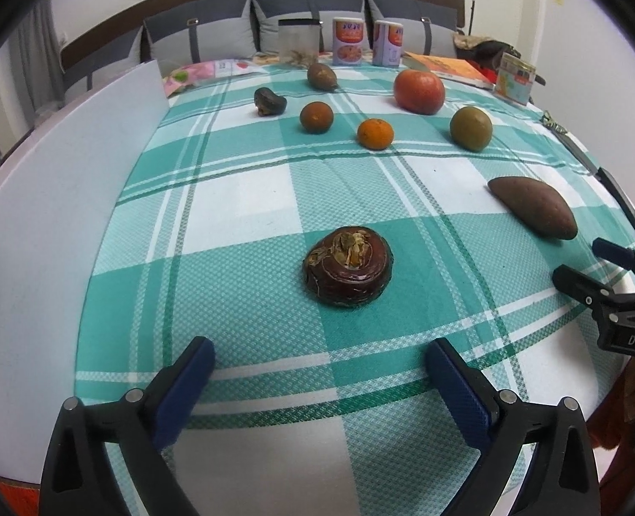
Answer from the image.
Estimate the distance that separates pixel (517, 145) and pixel (216, 308).
A. 8.5 in B. 15.4 in
B
Find the difference in distance from the camera, pixel (517, 145) versus pixel (310, 156).
A. 2.0 in B. 1.0 in
A
Does pixel (446, 164) lie beyond 3.8 in of the camera?
A. No B. Yes
B
Depth of pixel (216, 308) from the viewer?
A. 4.9 in B. 1.0 in C. 2.2 in D. 10.7 in
A
Please tell me the depth of pixel (530, 349) as seen from the camera.
A. 4.0 in B. 6.5 in C. 2.5 in D. 10.5 in
A
